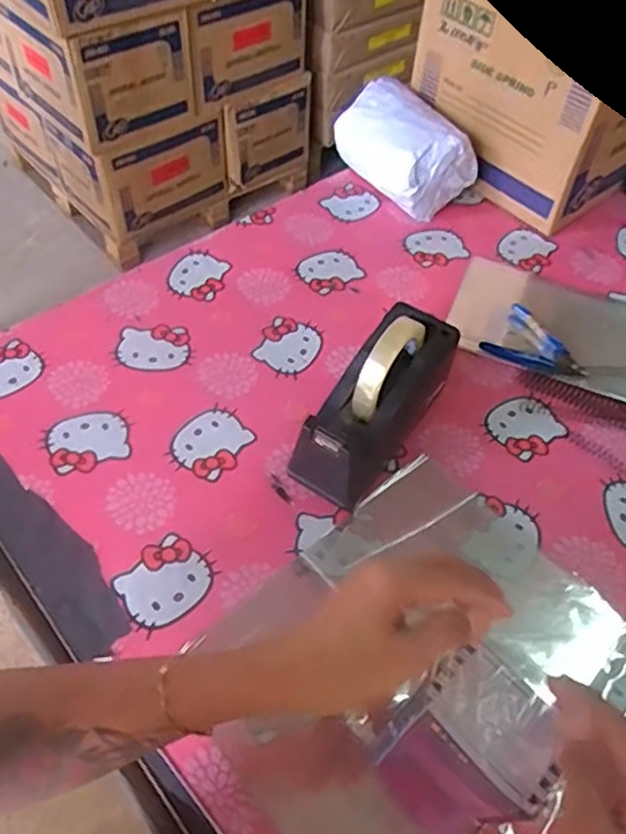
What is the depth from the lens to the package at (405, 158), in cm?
92.9
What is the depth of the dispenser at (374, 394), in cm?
64.1
